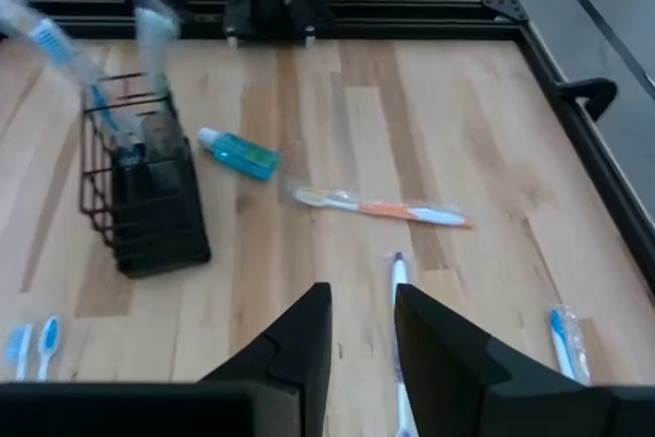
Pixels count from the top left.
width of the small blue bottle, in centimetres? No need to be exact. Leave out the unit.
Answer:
3
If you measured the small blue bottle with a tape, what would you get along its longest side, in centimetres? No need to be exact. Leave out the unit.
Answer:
9
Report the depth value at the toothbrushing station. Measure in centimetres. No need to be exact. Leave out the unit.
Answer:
41
